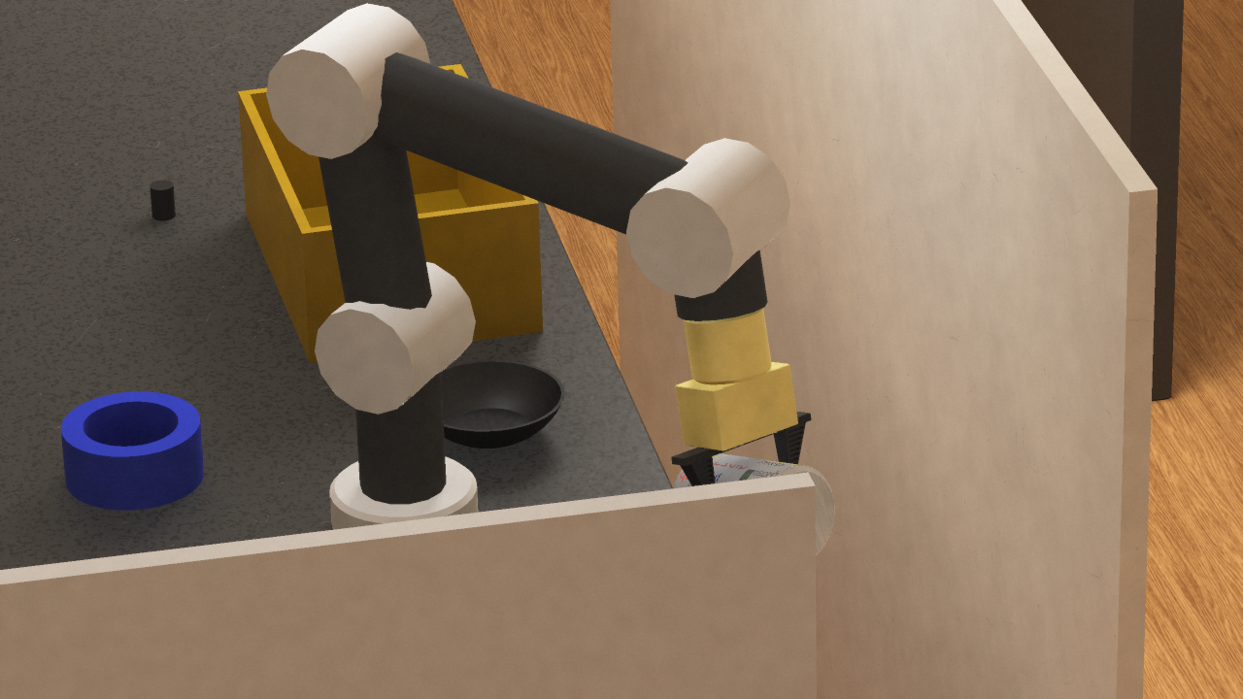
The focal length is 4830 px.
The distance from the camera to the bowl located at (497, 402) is 394 centimetres.
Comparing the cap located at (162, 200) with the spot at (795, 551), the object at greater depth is the cap located at (162, 200).
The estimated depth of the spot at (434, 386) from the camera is 371 centimetres.
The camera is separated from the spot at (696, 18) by 471 centimetres.
